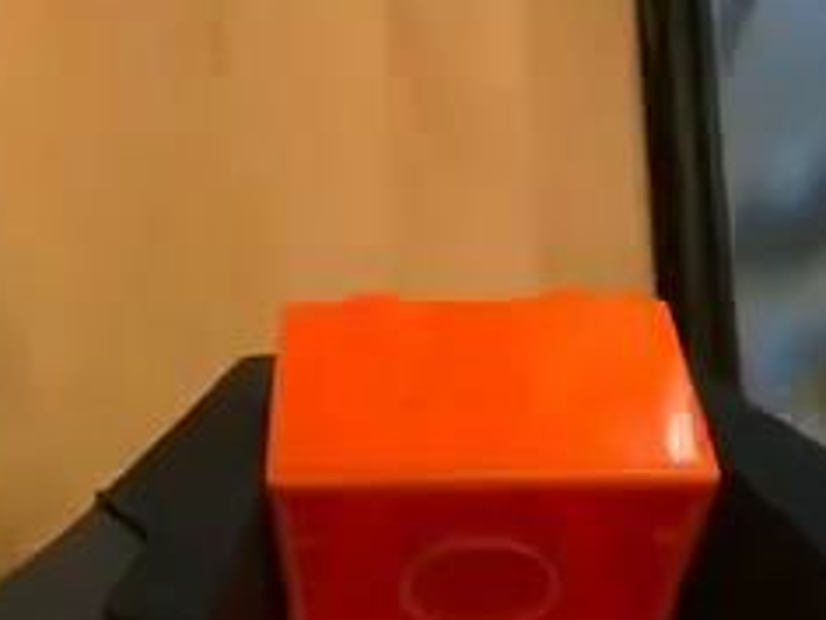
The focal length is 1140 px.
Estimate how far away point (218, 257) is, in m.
0.309
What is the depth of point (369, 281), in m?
0.334
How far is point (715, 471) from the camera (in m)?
0.078
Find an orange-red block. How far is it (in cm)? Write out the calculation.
Location: (488, 460)
Endpoints: (285, 563), (684, 563)
Apparent span = 684 - 285 = 399 px
Physical span ≈ 2.9 cm
Distance = focal length * physical span / apparent span = 1140 * 2.9 / 399 = 8.3 cm
